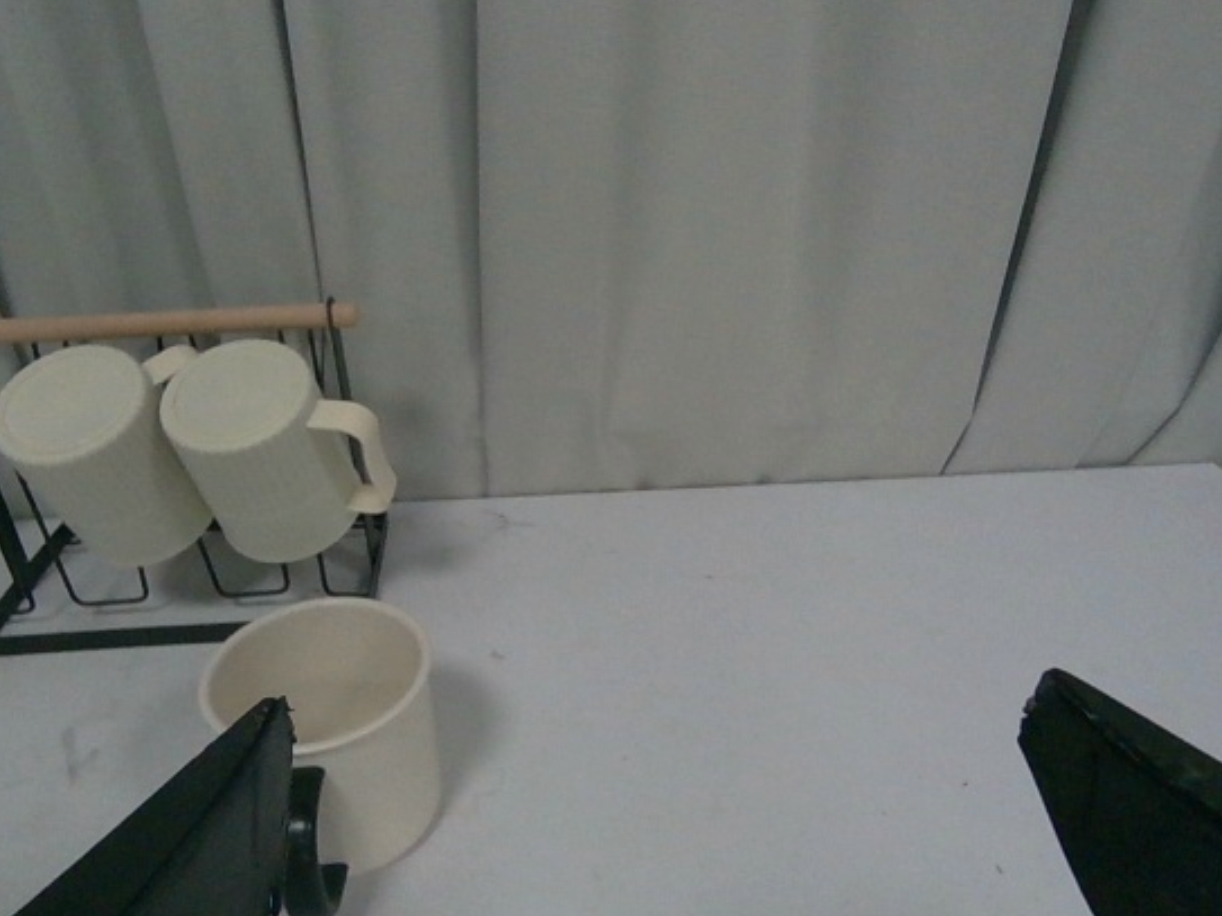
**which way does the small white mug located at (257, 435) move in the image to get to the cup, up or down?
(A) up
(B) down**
B

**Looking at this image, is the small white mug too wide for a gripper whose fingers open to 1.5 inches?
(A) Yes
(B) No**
A

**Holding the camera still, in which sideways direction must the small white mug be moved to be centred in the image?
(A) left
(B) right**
B

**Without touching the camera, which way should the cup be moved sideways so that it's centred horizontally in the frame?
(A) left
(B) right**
B

